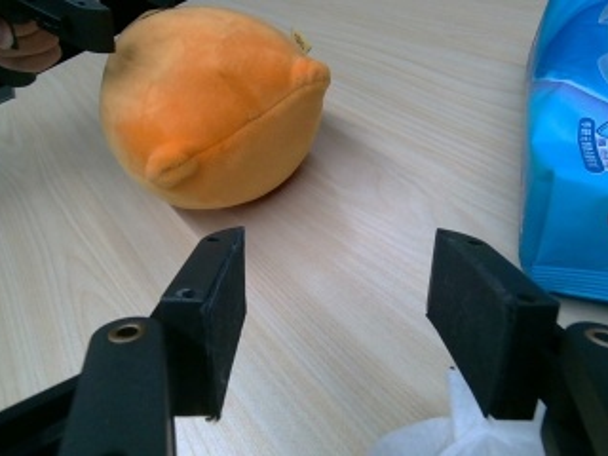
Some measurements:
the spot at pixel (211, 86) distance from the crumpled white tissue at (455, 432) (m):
0.182
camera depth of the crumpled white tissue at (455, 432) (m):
0.144
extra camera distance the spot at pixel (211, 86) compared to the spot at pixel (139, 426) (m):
0.156
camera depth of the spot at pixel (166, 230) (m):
0.268
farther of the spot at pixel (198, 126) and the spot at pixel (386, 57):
spot at pixel (386, 57)
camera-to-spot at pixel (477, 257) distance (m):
0.087
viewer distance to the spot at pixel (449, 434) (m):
0.145
